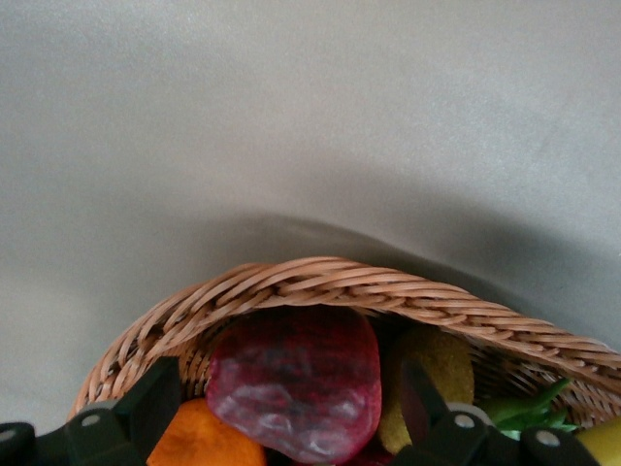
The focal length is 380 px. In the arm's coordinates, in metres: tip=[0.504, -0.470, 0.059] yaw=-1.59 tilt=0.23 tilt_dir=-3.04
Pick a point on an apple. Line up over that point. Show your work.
Apple: at (296, 382)
Going straight down, the gripper lands at: (289, 379)
Error right in the picture ≈ 0.003 m
Error up in the picture ≈ 0.005 m
Picture right, in the arm's axes = (cos(yaw), sin(yaw)) = (cos(-1.59), sin(-1.59)) = (-0.019, -1.000)
Picture up, in the arm's axes = (-sin(yaw), cos(yaw)) = (1.000, -0.019)
Move = error right * picture right + error up * picture up = 0.003 * (-0.019, -1.000) + 0.005 * (1.000, -0.019) = (0.005, -0.003) m
Target = tip + move = (0.504, -0.470) + (0.005, -0.003) = (0.509, -0.473) m
Distance to move = sqrt(0.005^2 + (-0.003)^2) = 0.006 m
Lined up already (within 0.02 m)? 0.006 < 0.02, so yes
